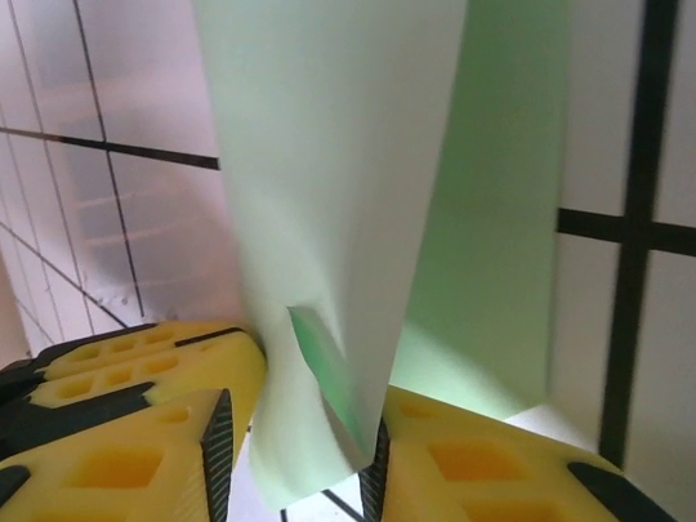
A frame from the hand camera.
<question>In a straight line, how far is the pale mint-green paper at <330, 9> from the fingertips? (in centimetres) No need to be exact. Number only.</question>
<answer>8</answer>
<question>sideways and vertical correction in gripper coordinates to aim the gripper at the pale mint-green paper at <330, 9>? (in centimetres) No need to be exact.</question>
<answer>right by 1, up by 7</answer>
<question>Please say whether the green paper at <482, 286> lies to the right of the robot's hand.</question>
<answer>yes</answer>
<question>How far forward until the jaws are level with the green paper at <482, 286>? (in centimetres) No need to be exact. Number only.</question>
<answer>1</answer>
